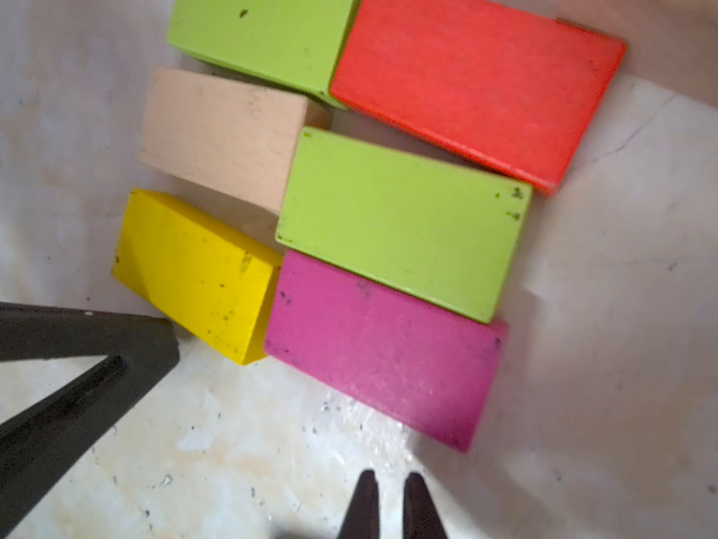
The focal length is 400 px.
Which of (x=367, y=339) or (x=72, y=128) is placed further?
(x=72, y=128)

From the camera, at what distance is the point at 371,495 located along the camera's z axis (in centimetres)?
8.7

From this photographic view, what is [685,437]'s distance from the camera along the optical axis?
8.4 cm

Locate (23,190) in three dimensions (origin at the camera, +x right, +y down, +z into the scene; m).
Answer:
(-0.148, -0.032, 0.185)

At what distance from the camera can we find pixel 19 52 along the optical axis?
18.3 centimetres

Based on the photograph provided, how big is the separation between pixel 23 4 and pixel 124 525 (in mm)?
210

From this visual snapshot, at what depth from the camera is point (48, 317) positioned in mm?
107

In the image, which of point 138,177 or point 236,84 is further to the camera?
point 138,177

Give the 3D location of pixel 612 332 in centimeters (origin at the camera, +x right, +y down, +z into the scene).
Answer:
(5.9, 1.4, 8.9)

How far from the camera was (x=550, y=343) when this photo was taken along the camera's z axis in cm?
9.5

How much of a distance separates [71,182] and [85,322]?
86 millimetres

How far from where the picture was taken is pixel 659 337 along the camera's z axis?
0.280 feet

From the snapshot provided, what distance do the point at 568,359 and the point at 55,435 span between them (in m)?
0.134

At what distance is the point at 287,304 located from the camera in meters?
0.111

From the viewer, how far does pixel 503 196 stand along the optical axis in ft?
0.281

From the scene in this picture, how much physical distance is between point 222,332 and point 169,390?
0.049 metres

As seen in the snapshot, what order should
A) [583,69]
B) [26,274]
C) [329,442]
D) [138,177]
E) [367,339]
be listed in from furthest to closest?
[26,274], [138,177], [329,442], [367,339], [583,69]
